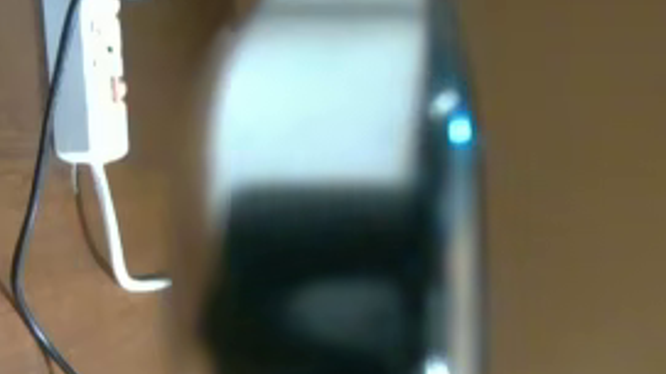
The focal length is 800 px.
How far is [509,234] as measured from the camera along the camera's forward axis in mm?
849

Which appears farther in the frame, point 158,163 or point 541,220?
point 541,220

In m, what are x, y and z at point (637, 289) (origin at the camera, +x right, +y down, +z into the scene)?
(0.325, 0.108, 0.824)

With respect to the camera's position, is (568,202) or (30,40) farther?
(568,202)

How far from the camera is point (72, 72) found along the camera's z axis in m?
0.509

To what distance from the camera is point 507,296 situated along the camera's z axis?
0.851 m

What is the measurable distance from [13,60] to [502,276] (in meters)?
0.550

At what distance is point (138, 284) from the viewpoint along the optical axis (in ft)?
2.001

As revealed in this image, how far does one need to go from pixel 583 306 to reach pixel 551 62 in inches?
10.23

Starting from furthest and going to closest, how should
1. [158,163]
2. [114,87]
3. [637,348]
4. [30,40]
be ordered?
1. [637,348]
2. [158,163]
3. [114,87]
4. [30,40]

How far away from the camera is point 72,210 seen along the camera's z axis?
53.0 centimetres

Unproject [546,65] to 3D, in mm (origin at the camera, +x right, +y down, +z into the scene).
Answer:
(225, -126, 841)

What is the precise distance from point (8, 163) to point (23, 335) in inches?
3.83

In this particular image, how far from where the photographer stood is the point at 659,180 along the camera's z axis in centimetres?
81.8

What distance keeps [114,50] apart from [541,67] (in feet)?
1.540

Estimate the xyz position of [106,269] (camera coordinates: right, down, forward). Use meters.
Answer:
(-0.158, 0.059, 0.570)

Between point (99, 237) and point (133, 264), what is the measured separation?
5.5 cm

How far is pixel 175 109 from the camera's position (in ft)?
2.357

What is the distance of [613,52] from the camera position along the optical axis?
2.717 feet

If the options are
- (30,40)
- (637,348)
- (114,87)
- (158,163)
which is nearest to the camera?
(30,40)

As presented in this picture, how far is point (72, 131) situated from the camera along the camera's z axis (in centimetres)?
51.0

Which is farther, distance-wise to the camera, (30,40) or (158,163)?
(158,163)

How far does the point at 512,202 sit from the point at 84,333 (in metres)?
0.483
